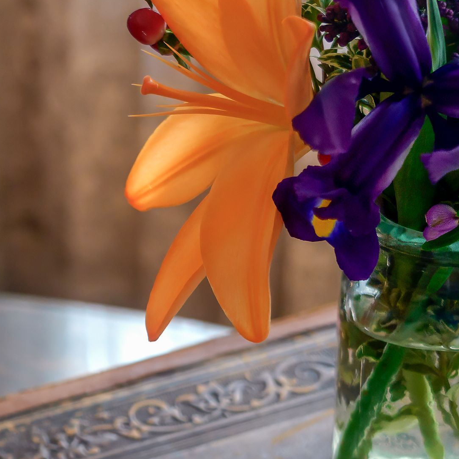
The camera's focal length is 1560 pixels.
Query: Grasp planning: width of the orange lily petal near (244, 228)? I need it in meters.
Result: 0.026
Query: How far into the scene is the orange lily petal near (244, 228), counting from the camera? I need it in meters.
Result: 0.543
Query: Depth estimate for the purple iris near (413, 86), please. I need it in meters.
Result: 0.504
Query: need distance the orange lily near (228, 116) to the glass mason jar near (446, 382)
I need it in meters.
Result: 0.145
